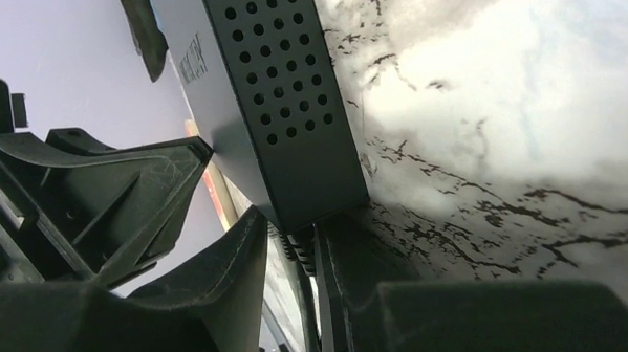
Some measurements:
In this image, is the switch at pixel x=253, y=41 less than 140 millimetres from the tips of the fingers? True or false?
true

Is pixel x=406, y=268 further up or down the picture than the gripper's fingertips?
down

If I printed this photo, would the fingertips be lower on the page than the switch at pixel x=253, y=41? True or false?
true

